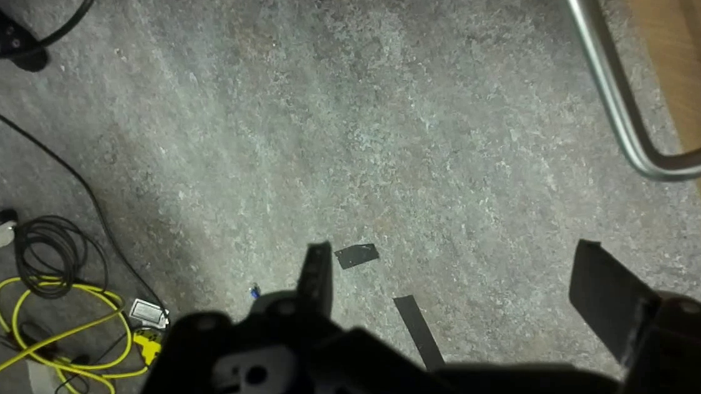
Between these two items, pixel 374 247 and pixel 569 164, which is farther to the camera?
pixel 374 247

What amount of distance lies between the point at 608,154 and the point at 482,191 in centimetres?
24.1

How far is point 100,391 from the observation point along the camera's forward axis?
153.5cm

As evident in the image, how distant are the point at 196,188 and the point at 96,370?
32.19 inches

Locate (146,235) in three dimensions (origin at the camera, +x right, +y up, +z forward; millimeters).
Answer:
(-546, -105, 1242)

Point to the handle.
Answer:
(628,125)

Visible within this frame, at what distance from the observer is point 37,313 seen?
147.3cm

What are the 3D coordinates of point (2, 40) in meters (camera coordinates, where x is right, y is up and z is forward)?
(-0.811, 0.366, 1.095)

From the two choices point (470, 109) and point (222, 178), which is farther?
point (222, 178)

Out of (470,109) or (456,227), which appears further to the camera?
(456,227)

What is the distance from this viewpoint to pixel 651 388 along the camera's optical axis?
0.079 metres

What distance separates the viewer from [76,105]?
45.14 inches

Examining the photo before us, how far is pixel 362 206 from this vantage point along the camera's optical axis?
103.7 cm

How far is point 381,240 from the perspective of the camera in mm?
1057

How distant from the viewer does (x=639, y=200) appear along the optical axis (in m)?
0.864

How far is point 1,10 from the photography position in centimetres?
109.4

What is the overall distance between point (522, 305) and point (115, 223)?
1.064m

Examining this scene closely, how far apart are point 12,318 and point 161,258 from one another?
0.671m
